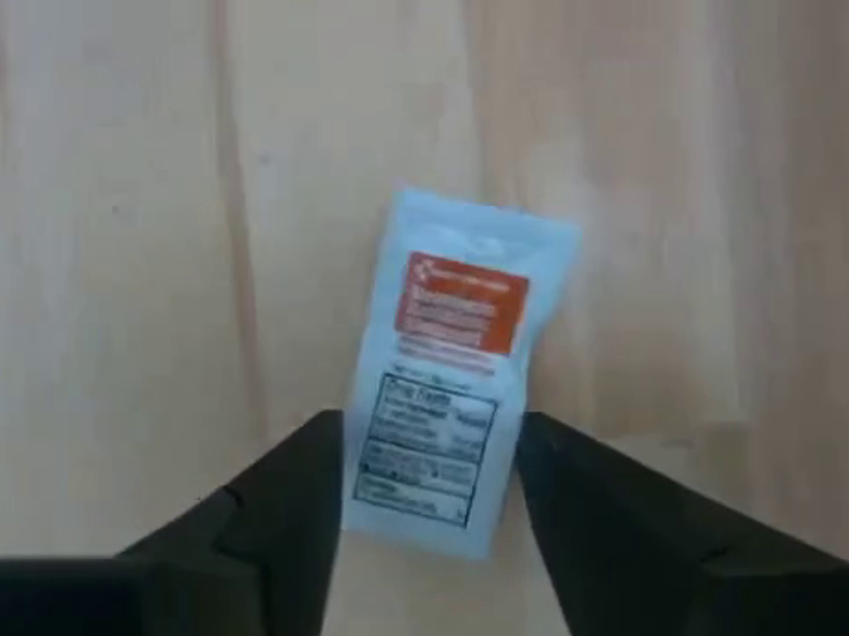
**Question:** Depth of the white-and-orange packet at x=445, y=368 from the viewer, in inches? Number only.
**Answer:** 4.1

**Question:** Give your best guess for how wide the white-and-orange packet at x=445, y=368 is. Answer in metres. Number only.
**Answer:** 0.030

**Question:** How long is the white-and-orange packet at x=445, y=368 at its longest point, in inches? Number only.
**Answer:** 2.4

